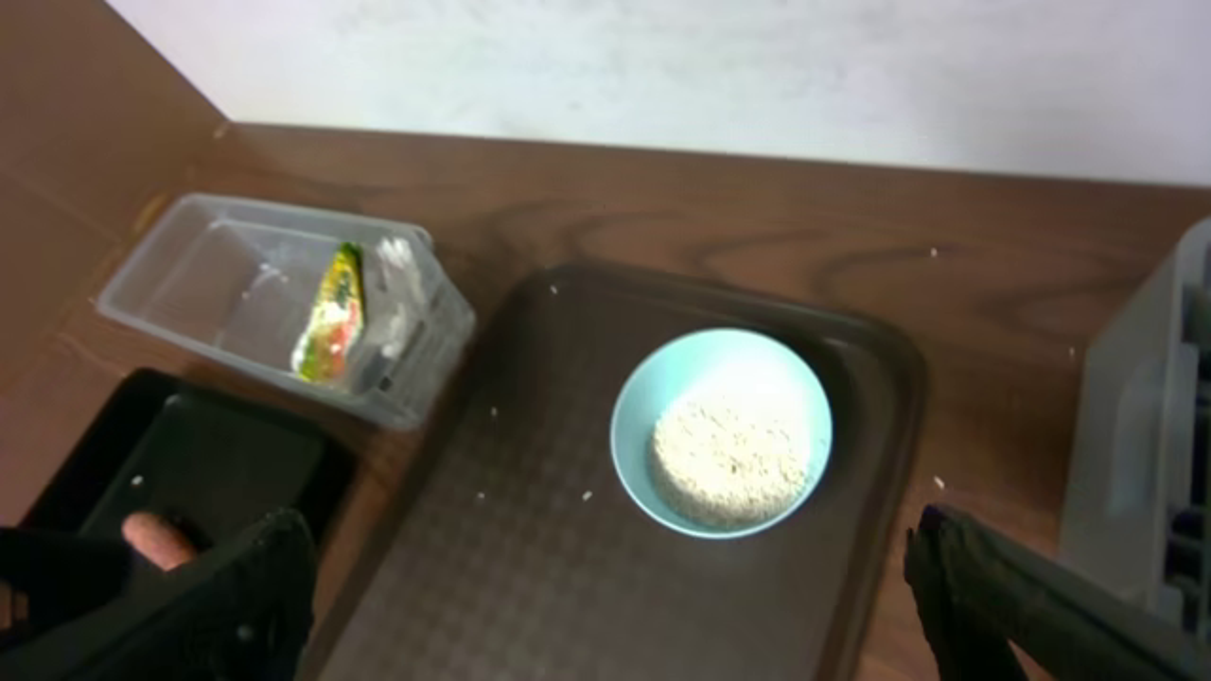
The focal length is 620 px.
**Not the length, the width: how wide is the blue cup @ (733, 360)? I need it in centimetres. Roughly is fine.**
12 cm

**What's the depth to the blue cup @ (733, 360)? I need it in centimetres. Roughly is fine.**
37 cm

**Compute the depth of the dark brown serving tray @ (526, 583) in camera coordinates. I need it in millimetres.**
377 mm

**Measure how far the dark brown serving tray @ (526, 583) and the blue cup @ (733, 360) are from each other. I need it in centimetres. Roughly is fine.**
19 cm

